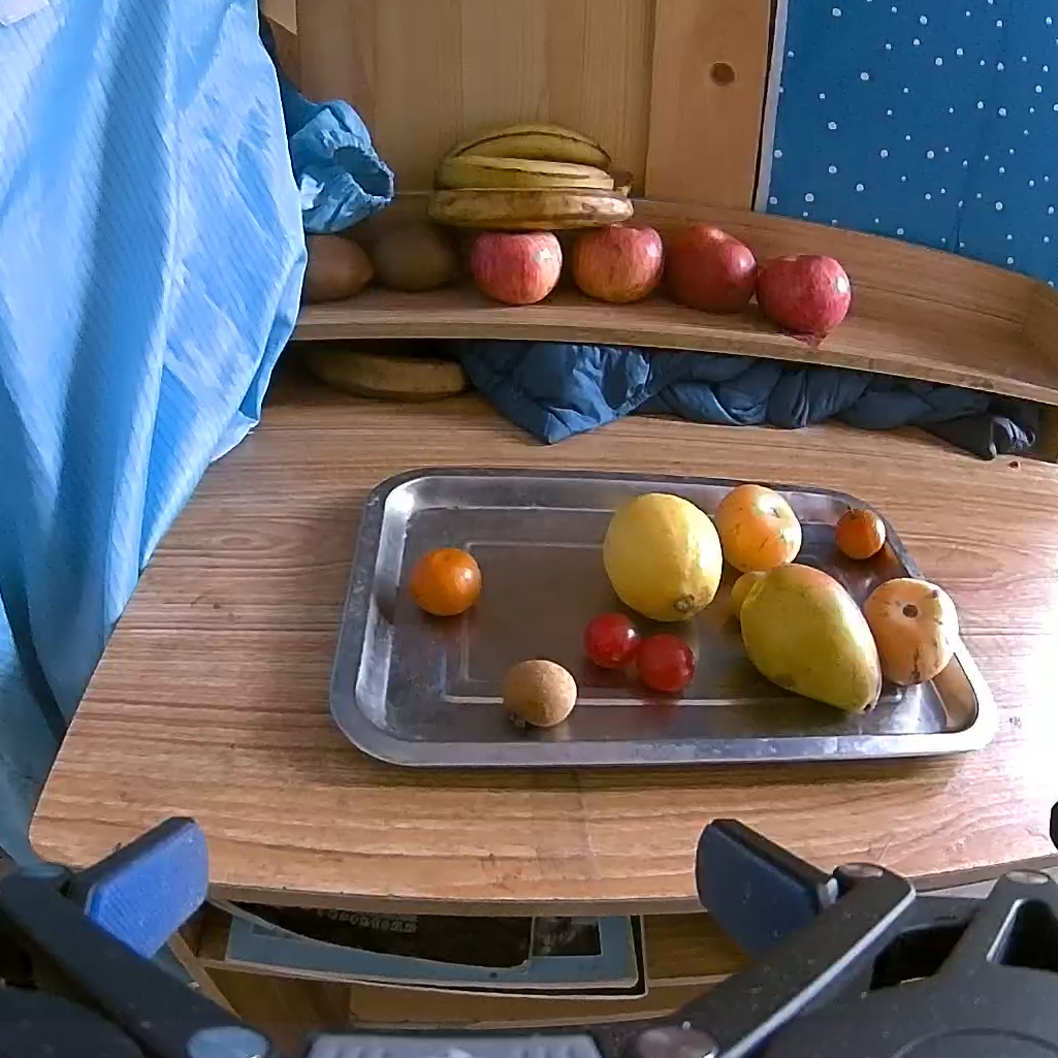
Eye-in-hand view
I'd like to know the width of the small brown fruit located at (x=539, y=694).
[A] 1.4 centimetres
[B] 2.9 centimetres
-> B
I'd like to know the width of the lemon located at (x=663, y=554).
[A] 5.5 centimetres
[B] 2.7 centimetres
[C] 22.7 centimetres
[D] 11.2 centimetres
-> A
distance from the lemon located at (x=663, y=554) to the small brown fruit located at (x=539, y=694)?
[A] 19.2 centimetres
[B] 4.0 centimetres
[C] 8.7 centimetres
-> C
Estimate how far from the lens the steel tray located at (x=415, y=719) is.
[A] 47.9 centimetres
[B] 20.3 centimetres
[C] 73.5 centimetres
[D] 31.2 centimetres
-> D
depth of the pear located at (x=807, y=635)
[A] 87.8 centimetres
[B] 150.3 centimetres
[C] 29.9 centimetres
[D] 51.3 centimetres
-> C
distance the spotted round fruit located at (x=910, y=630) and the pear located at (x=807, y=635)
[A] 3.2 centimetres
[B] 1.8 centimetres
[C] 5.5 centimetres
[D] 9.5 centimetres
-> C
